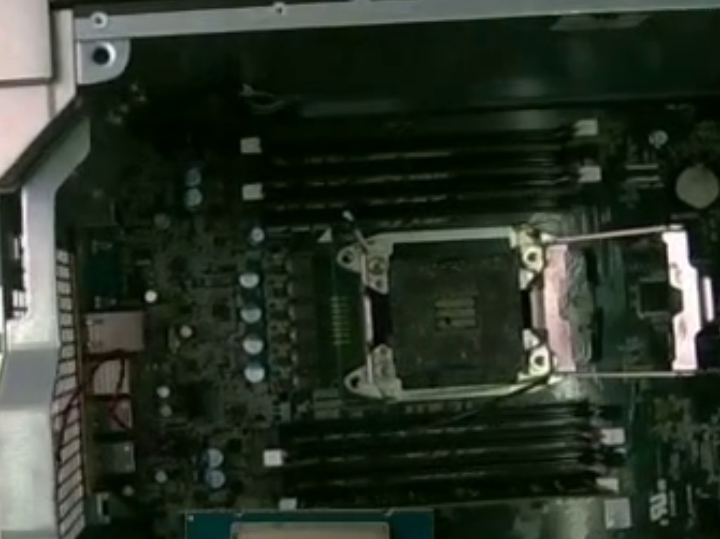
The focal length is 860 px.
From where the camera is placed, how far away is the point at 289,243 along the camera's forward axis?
1.257ft

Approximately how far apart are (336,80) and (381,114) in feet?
0.223

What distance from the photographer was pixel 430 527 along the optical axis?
16.2 cm

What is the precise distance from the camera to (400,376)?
384 millimetres

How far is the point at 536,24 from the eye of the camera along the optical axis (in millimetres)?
258

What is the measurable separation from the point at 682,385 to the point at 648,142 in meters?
0.112

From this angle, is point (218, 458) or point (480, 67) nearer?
point (480, 67)

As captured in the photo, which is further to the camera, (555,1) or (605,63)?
(605,63)

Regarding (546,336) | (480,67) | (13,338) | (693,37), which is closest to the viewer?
(13,338)

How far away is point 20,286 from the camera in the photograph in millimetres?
238

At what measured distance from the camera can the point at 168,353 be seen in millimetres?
372

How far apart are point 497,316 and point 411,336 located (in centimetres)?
4.0

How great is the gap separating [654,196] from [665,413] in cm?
9.9

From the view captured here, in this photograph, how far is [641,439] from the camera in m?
0.400

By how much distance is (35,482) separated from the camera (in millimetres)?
219

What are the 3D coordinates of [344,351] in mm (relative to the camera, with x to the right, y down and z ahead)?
(-7, 37, 383)

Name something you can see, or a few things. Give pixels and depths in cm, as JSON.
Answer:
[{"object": "dark square socket", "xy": [445, 314], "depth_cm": 38.9}]

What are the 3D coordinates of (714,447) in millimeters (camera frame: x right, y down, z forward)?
(160, 82, 406)
